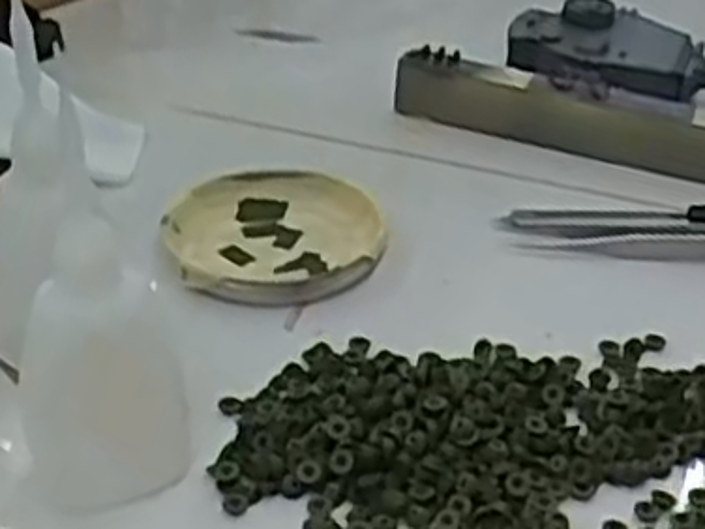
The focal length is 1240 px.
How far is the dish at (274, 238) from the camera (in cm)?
45.7
